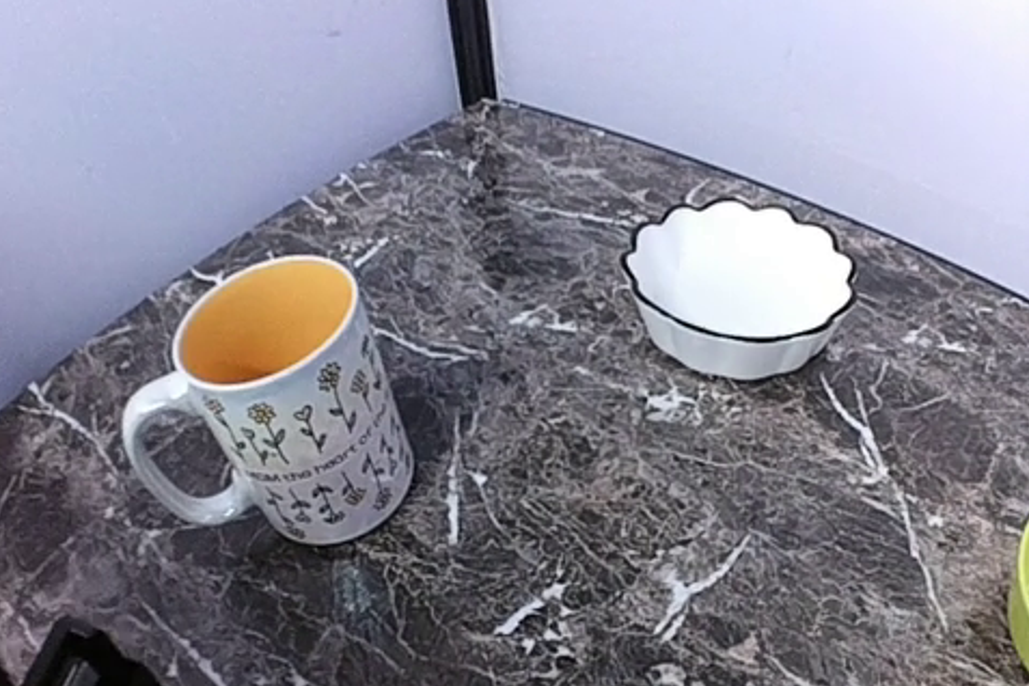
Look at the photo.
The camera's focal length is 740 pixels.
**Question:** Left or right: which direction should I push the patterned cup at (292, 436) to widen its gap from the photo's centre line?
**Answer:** left

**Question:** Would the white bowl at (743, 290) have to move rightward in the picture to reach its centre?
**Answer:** no

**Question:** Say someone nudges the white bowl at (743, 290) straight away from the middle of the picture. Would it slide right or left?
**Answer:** right

